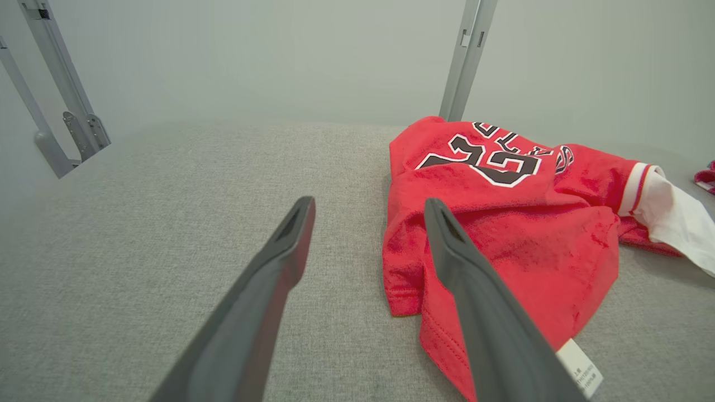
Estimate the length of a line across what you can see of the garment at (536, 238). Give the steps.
True size ≈ 19.7 cm
Edges: (475, 123), (583, 326)
Size in the image = √((583 - 475)² + (326 - 123)²) = 230 px
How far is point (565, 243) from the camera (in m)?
0.208
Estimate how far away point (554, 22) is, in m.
0.641
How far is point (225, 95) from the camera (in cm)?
72.3
